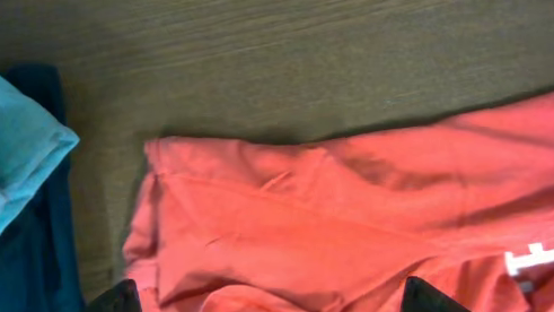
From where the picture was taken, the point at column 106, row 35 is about 306 mm away.
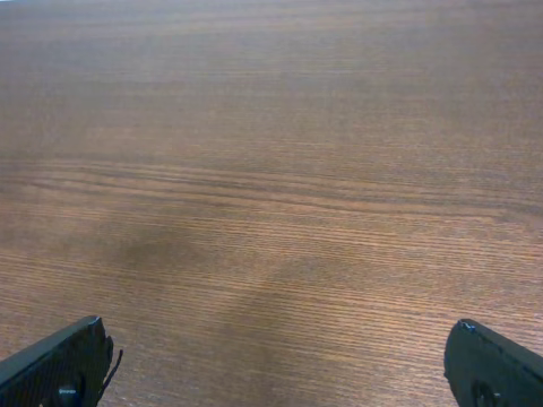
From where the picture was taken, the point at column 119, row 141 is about 349 mm away.
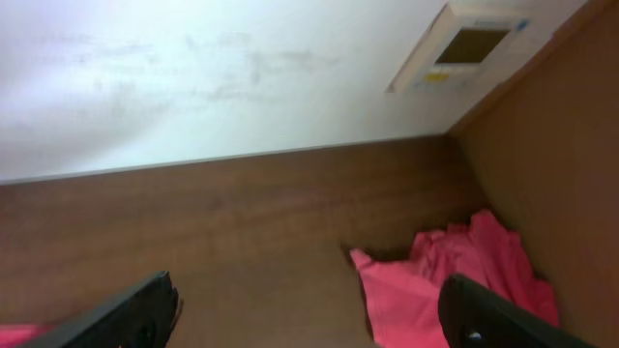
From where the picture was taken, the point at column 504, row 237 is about 491 mm away.
